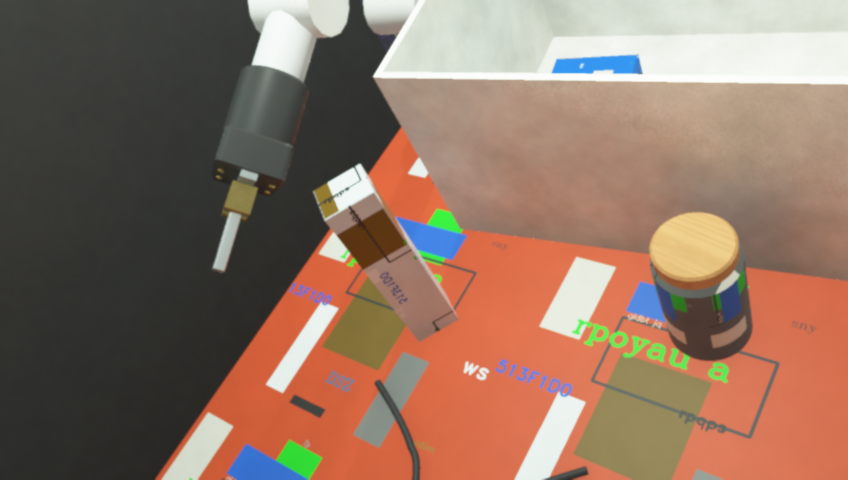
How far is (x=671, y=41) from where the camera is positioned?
0.859 metres

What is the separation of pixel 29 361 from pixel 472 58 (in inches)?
25.31

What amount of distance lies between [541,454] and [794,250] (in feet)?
0.866

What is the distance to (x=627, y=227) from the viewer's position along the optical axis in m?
0.687

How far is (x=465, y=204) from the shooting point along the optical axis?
77.0 centimetres

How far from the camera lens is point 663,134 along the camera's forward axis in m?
0.569

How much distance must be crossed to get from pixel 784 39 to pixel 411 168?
0.423 meters

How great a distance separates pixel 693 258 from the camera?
1.795ft

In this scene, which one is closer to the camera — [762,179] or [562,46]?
[762,179]

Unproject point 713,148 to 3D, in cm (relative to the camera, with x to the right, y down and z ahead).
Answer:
(21.2, -6.7, 56.0)

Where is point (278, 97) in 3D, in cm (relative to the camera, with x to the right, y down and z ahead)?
(-11.8, -11.5, 61.9)

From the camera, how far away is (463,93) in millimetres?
626

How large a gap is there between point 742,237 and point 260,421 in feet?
1.585

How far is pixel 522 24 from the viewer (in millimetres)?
866

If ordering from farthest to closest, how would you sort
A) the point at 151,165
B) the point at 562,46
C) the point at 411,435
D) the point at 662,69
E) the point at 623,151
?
the point at 151,165
the point at 562,46
the point at 662,69
the point at 411,435
the point at 623,151

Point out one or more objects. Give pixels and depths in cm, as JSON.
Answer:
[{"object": "jar", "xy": [702, 285], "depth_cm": 54.1}]

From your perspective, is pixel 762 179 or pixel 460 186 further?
pixel 460 186

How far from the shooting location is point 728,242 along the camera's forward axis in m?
0.544
